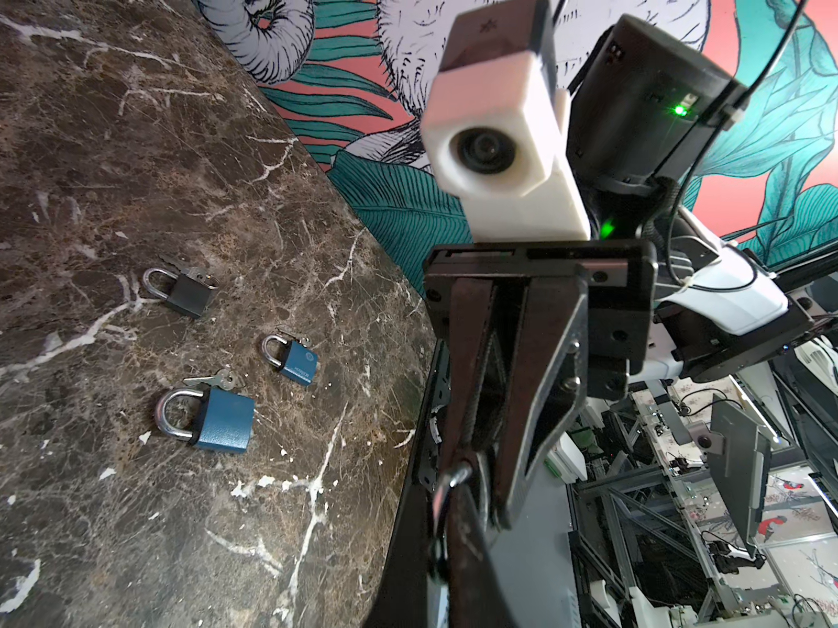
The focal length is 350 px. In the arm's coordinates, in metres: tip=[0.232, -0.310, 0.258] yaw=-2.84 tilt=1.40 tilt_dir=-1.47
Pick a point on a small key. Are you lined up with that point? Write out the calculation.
Small key: pixel (224, 380)
Where the gripper would land if lowered vertically: (89, 627)
Gap right in the picture ≈ 0.005 m
Gap up in the picture ≈ 0.161 m
Picture right, in the arm's axes = (cos(yaw), sin(yaw)) = (cos(-2.84), sin(-2.84)) = (-0.955, -0.297)
Picture up, in the arm's axes = (-sin(yaw), cos(yaw)) = (0.297, -0.955)
Move = gap right · picture right + gap up · picture up = 0.005 · (-0.955, -0.297) + 0.161 · (0.297, -0.955) = (0.043, -0.155) m
New position = tip + move = (0.232, -0.310) + (0.043, -0.155) = (0.275, -0.465) m
Length of the move = √(0.043² + (-0.155)²) = 0.161 m
Lined up (within 0.02 m)? 0.161 ≥ 0.02, so no
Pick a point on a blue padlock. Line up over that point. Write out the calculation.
Blue padlock: pixel (221, 428)
Where the gripper would land if lowered vertically: (89, 627)
Gap right in the picture ≈ 0.015 m
Gap up in the picture ≈ 0.116 m
Picture right, in the arm's axes = (cos(yaw), sin(yaw)) = (cos(-2.84), sin(-2.84)) = (-0.955, -0.297)
Picture up, in the arm's axes = (-sin(yaw), cos(yaw)) = (0.297, -0.955)
Move = gap right · picture right + gap up · picture up = 0.015 · (-0.955, -0.297) + 0.116 · (0.297, -0.955) = (0.020, -0.115) m
New position = tip + move = (0.232, -0.310) + (0.020, -0.115) = (0.252, -0.425) m
Length of the move = √(0.020² + (-0.115)²) = 0.117 m
Lined up already (within 0.02 m)? 0.117 ≥ 0.02, so no
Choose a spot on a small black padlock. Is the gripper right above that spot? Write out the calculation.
Small black padlock: pixel (193, 289)
Where the gripper would land if lowered vertically: (89, 627)
Gap right in the picture ≈ -0.057 m (as if seen from straight overhead; perspective puts the point's pixel right of the landing spot)
Gap up in the picture ≈ 0.214 m
Picture right, in the arm's axes = (cos(yaw), sin(yaw)) = (cos(-2.84), sin(-2.84)) = (-0.955, -0.297)
Picture up, in the arm's axes = (-sin(yaw), cos(yaw)) = (0.297, -0.955)
Move = gap right · picture right + gap up · picture up = -0.057 · (-0.955, -0.297) + 0.214 · (0.297, -0.955) = (0.118, -0.187) m
New position = tip + move = (0.232, -0.310) + (0.118, -0.187) = (0.350, -0.497) m
Length of the move = √(0.118² + (-0.187)²) = 0.221 m
Lined up (within 0.02 m)? 0.221 ≥ 0.02, so no
